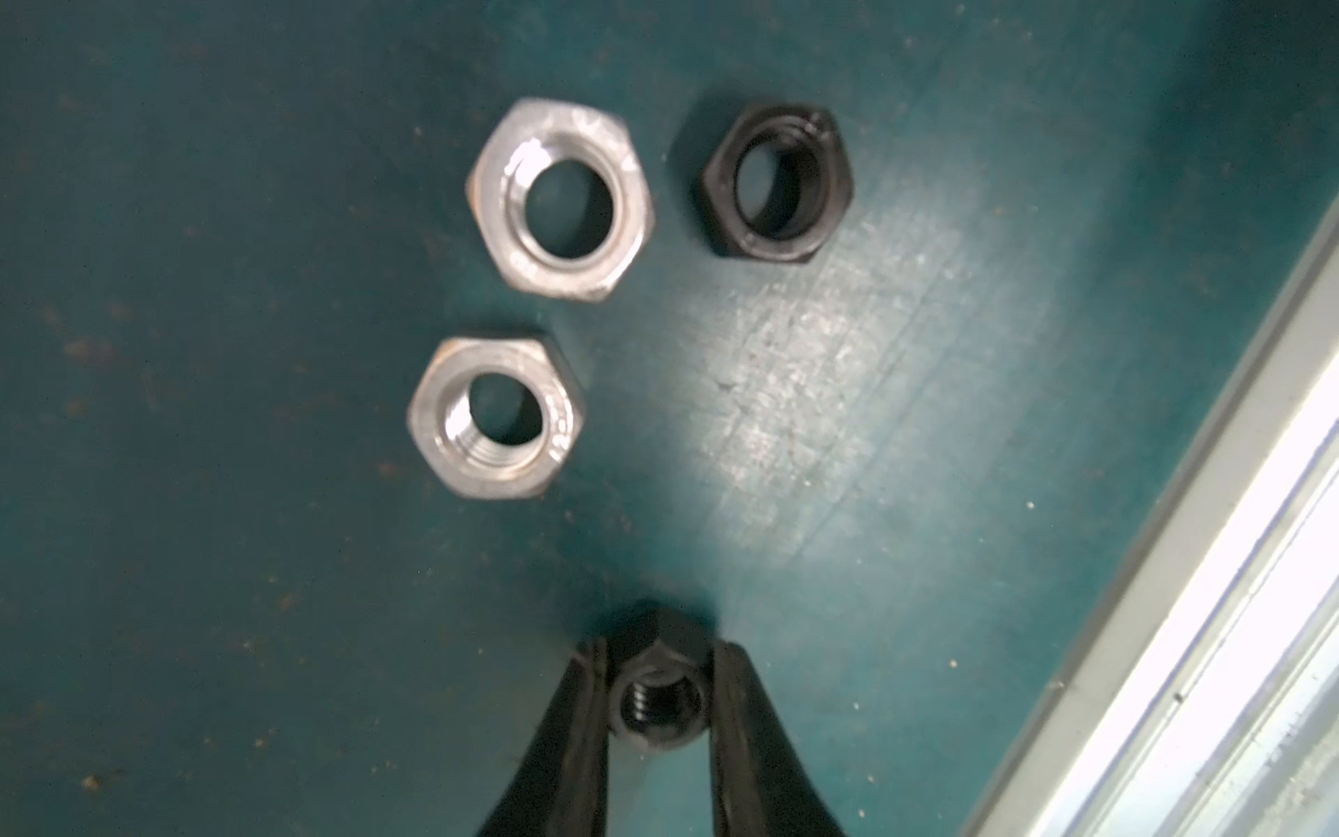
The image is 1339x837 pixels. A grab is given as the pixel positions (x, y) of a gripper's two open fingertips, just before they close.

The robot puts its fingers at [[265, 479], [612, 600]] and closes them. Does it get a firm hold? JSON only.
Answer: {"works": false, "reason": "misses"}

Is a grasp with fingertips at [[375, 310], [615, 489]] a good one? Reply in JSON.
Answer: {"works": true}

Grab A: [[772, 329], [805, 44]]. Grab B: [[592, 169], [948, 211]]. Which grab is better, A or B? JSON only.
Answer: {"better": "A", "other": "blocked"}

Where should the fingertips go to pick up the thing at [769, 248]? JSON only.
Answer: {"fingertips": [[719, 33], [805, 331]]}

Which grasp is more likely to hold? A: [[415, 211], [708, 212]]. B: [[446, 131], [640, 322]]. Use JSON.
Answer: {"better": "B", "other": "blocked"}

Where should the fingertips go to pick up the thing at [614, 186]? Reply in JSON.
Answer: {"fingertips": [[370, 35], [727, 348]]}

